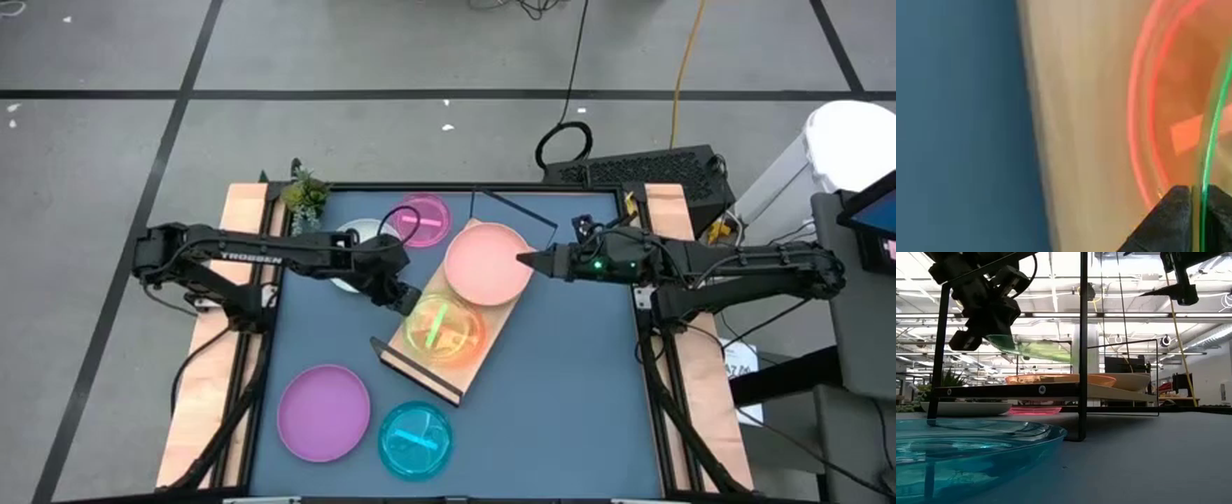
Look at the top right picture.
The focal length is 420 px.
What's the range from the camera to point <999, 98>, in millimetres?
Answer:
191 millimetres.
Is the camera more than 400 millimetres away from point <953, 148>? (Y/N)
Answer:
N.
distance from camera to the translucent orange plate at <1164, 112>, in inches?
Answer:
6.9 inches.
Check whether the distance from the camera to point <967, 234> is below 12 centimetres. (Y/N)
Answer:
N.
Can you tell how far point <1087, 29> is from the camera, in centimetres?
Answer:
15.9 centimetres.
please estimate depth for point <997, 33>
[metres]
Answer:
0.187 metres.
